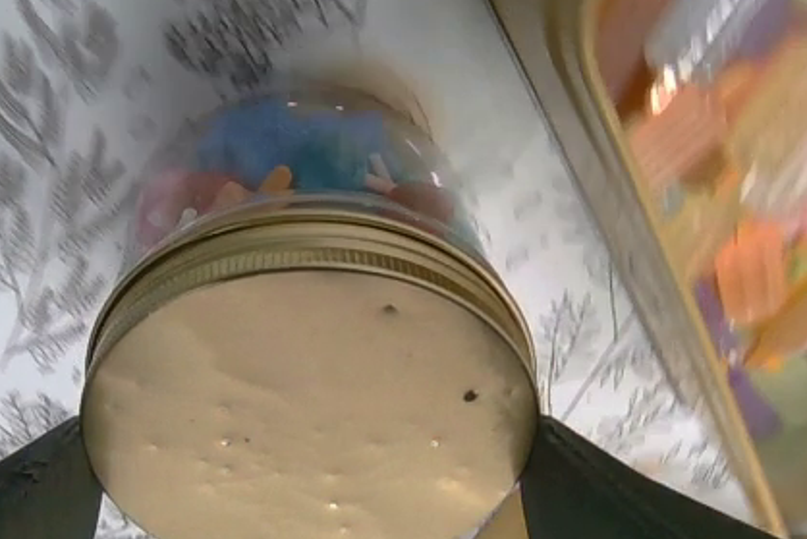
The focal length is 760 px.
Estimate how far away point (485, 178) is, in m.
0.181
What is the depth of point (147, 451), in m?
0.134
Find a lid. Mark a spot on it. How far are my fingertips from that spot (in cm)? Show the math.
Where the fingertips would meet: pixel (314, 433), depth ≈ 14.9 cm
Lid: pixel (309, 404), depth ≈ 12.8 cm
Forward = object depth − fingertip depth = 12.8 − 14.9 = -2.1 cm
Right of the fingertips ≈ -0.1 cm
Down from the fingertips ≈ -0.7 cm
Total distance = √(forward² + right² + down²) = √((-2.1)² + (-0.1)² + (-0.7)²) = 2.2 cm
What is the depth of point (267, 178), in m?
0.131
